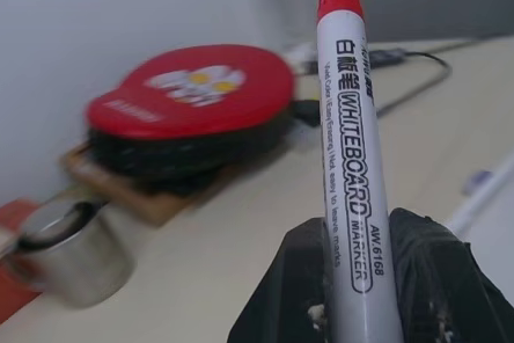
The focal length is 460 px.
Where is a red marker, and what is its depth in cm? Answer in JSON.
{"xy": [367, 331], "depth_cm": 7.9}
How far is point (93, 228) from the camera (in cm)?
38.3
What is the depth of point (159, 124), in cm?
44.4
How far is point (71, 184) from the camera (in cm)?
57.6
